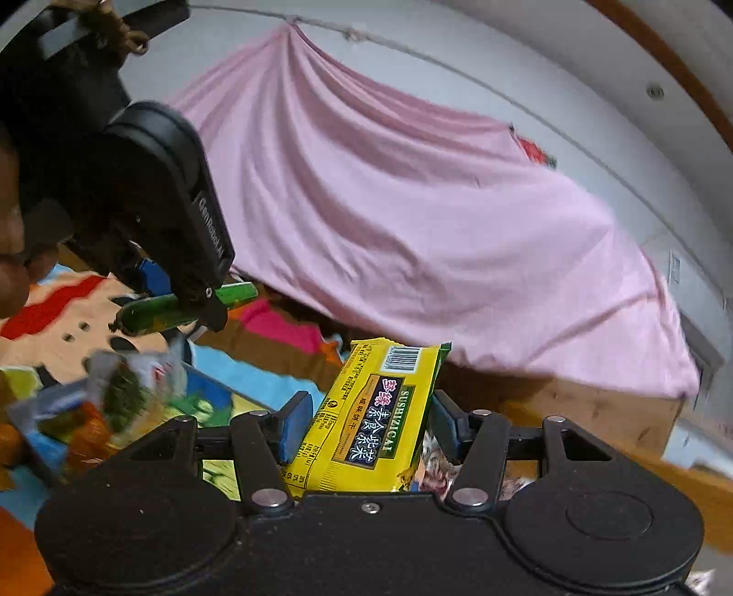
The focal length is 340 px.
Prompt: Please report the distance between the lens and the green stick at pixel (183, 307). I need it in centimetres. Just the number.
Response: 16

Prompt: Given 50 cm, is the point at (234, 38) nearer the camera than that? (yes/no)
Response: no

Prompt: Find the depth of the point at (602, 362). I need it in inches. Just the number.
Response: 20

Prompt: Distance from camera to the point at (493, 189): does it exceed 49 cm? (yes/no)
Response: yes

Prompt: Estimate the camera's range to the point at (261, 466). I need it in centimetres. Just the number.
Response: 7

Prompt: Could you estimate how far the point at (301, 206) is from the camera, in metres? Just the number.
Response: 0.69

